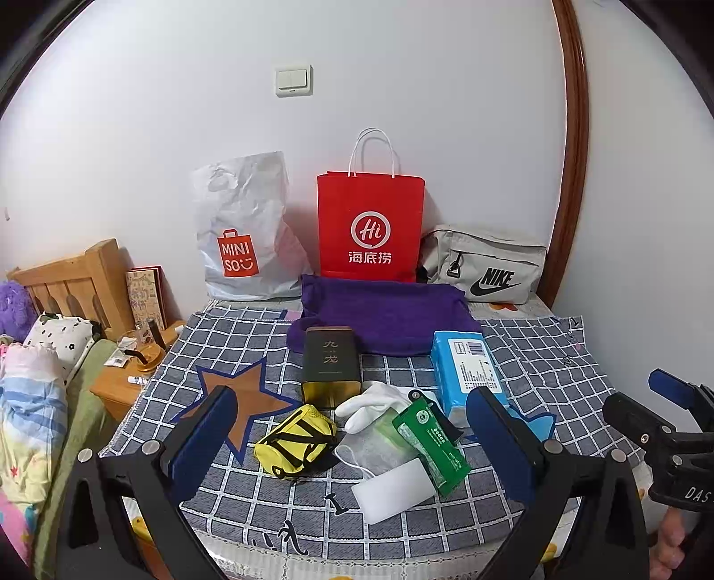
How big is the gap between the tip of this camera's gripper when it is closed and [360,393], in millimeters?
244

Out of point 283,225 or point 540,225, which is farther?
point 540,225

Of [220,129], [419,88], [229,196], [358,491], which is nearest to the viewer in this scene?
[358,491]

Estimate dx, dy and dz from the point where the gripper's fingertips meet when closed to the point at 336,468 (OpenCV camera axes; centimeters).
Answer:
(-1.9, 15.8, 16.4)

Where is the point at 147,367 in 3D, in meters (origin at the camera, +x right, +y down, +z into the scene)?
(-0.441, 0.123, 0.462)

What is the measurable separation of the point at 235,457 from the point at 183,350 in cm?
25.6

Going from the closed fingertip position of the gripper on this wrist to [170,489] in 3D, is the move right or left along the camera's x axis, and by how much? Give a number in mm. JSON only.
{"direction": "left", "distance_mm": 49}

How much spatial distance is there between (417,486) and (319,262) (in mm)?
604

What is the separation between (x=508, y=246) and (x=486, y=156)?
0.827 ft

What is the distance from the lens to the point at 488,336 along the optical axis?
0.519m

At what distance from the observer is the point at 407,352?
463 mm

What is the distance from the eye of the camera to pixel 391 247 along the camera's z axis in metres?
0.598

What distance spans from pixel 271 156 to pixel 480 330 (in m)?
0.509

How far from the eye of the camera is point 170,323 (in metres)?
0.813

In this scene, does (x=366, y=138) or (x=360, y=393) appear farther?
(x=366, y=138)

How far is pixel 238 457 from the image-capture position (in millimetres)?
294

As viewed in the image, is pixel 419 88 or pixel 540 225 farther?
pixel 540 225

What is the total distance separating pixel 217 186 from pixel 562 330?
0.838 m

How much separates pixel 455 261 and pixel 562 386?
37.2 centimetres

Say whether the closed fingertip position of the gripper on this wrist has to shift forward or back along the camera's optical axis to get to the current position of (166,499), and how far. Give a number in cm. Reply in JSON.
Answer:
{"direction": "back", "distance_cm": 8.7}

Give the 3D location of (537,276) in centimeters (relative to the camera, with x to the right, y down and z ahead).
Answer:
(49.5, -9.1, 61.1)

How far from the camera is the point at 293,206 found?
0.662m

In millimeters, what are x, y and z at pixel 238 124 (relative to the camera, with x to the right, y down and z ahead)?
(-291, -472, 534)

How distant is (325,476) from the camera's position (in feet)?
0.935

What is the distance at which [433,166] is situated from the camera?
0.607 meters

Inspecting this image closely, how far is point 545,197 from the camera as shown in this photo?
62.7 cm

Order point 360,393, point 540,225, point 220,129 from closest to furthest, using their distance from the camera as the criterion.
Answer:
point 360,393, point 220,129, point 540,225
